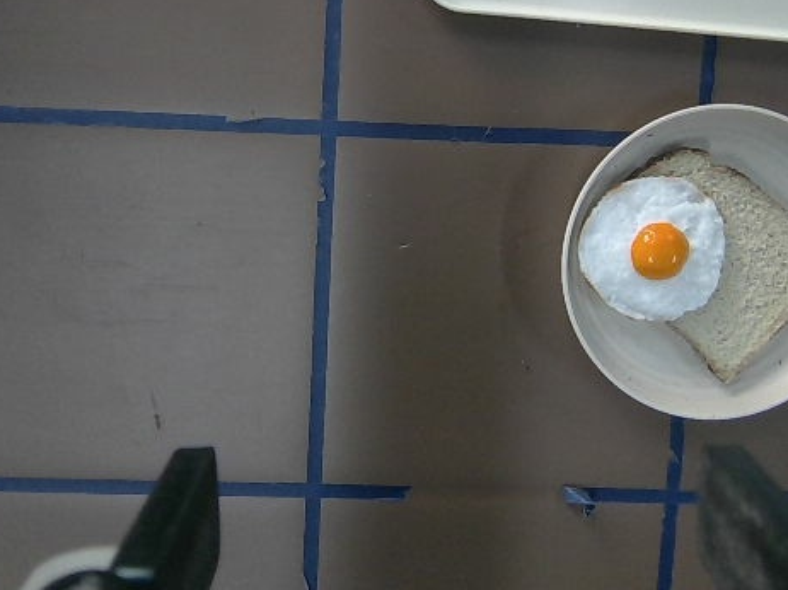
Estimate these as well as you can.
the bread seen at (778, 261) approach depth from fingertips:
0.34 m
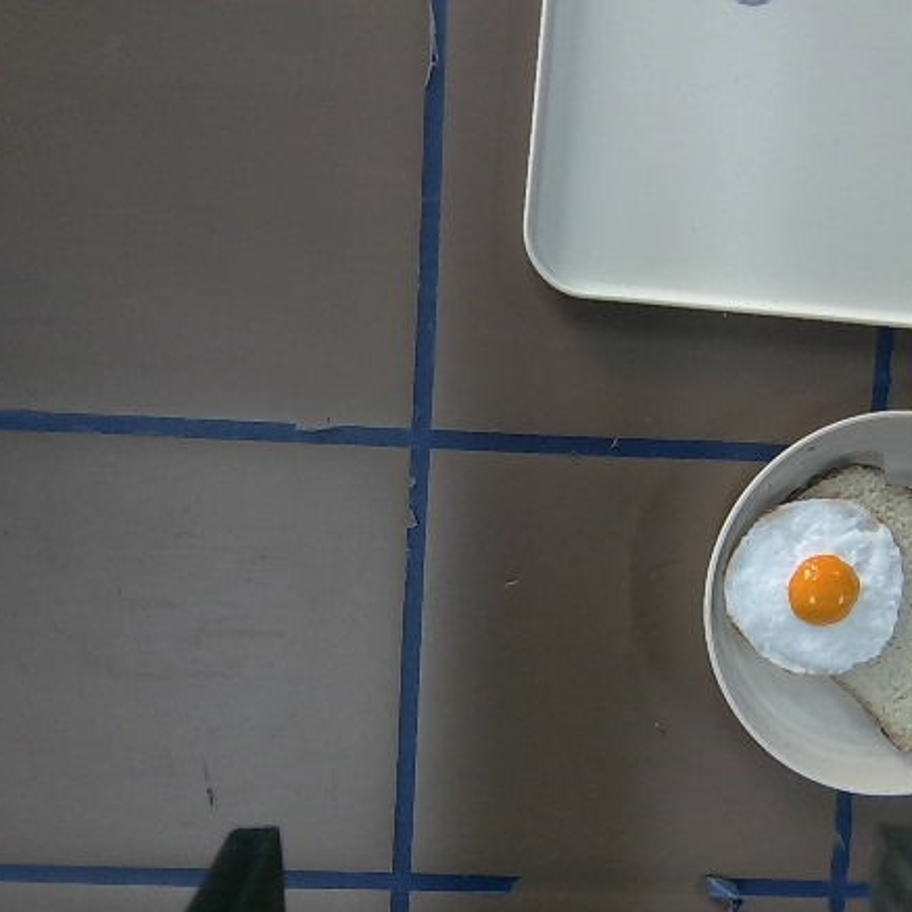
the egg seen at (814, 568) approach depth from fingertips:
0.33 m
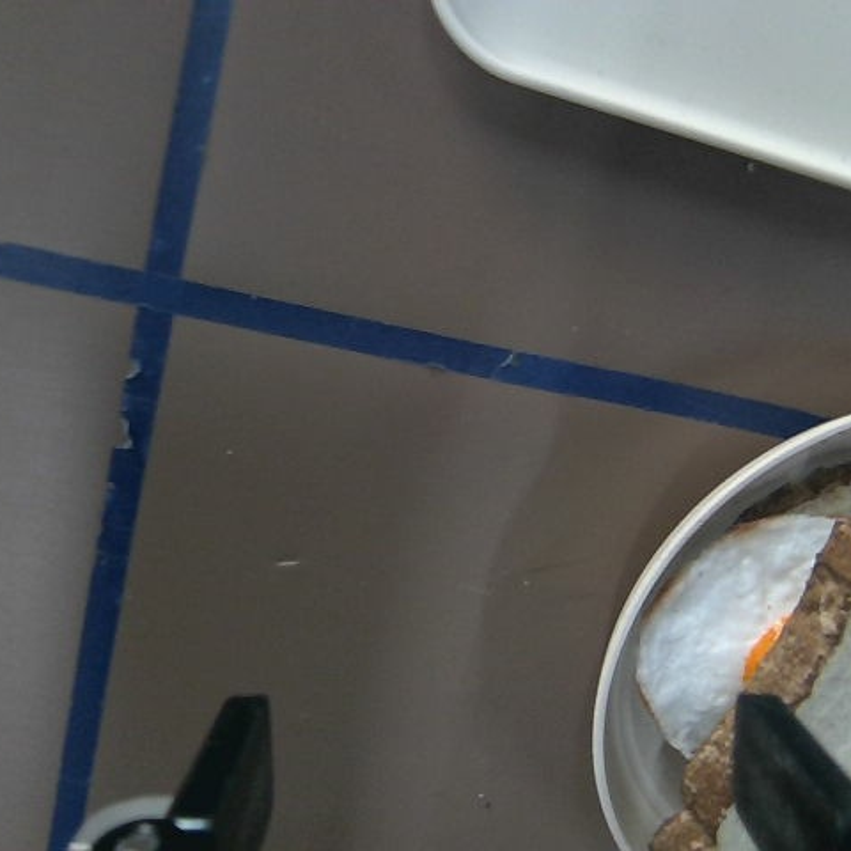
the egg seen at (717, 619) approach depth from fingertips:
0.07 m
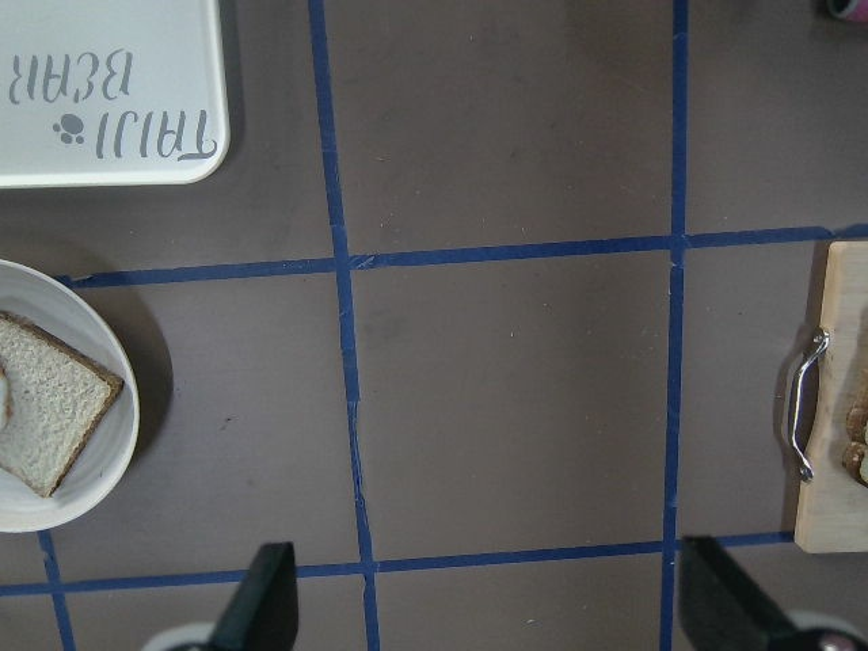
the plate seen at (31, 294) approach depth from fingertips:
0.28 m
